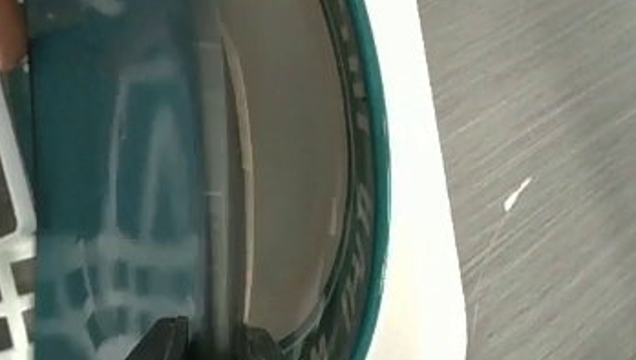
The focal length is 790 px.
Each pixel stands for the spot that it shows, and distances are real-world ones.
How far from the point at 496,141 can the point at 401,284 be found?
0.794 feet

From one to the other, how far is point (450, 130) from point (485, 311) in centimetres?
10.5

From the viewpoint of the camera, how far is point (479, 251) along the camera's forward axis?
456mm

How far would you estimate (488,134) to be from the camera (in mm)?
463

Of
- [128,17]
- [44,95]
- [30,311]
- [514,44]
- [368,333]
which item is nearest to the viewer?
[368,333]

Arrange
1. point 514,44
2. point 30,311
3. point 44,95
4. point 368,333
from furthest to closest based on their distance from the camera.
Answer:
1. point 514,44
2. point 30,311
3. point 44,95
4. point 368,333

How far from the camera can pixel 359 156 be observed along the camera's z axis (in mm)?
157

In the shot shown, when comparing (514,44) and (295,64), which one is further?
(514,44)

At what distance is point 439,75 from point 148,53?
28.5 cm

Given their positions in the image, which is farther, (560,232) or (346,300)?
(560,232)

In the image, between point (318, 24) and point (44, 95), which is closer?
point (318, 24)

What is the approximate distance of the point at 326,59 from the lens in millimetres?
162

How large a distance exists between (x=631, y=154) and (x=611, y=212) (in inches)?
1.64

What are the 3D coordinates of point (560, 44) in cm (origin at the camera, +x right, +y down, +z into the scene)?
(14.2, -7.9, 49.8)

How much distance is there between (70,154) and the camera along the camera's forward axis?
0.748 feet

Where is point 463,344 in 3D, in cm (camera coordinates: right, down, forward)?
(4.4, 5.1, 24.7)

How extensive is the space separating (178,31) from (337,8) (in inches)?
1.42

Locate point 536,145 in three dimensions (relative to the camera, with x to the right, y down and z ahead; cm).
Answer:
(12.6, -1.9, 48.4)

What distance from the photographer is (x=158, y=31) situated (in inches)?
6.92

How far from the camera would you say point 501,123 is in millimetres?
469

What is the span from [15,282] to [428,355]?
166 mm

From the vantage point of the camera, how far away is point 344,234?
16.6 centimetres

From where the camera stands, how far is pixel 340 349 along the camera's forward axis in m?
0.169
